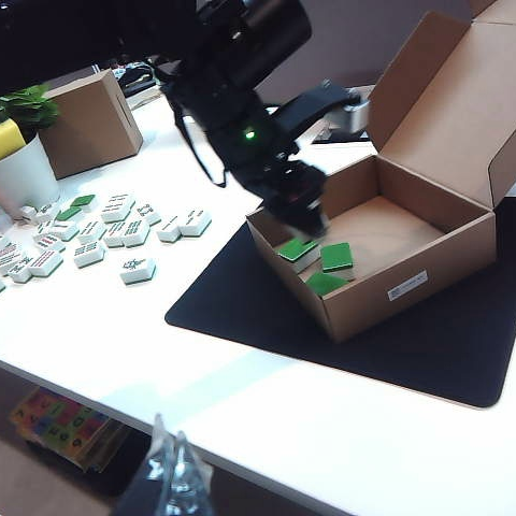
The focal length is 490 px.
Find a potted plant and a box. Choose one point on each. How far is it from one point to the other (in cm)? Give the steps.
Potted plant: at (19, 180), depth ≈ 96.8 cm
Box: at (96, 131), depth ≈ 108.4 cm
Gap across the image ≈ 17.5 cm
Depth gap = 108.4 - 96.8 = 11.6 cm
Total distance = √(gap across the image² + depth gap²) = √(17.5² + 11.6²) = 21.0 cm
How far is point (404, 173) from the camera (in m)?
0.58
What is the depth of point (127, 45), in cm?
35.3
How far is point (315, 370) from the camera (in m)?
0.47
